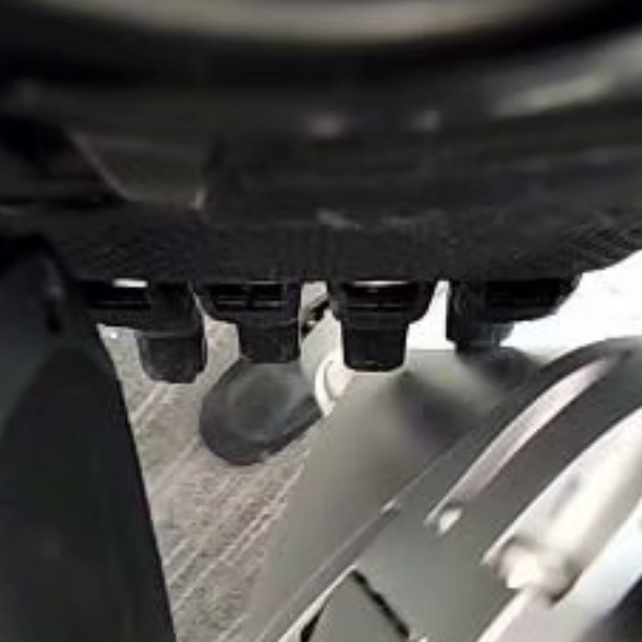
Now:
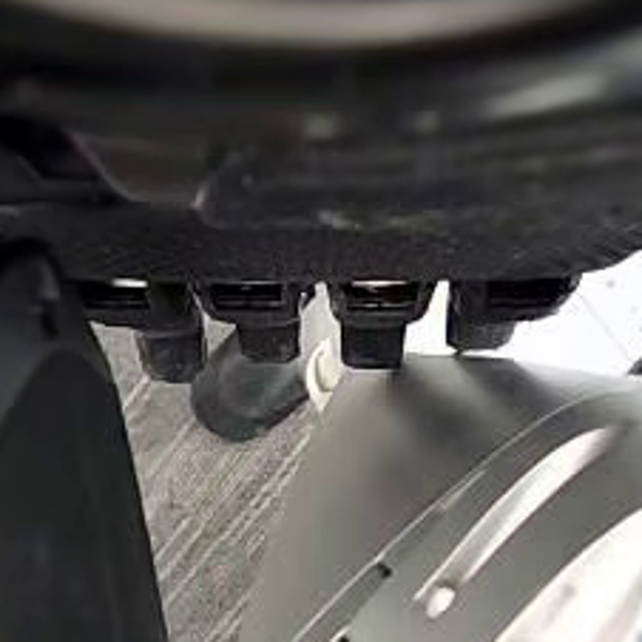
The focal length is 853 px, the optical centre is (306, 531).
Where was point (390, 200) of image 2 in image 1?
on the gripper
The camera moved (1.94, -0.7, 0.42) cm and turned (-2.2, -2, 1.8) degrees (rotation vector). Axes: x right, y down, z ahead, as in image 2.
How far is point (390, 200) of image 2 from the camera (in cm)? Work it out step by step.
Match in image 1: it moves with the camera, so can't triangulate
Estimated depth ≈ 6.1 cm
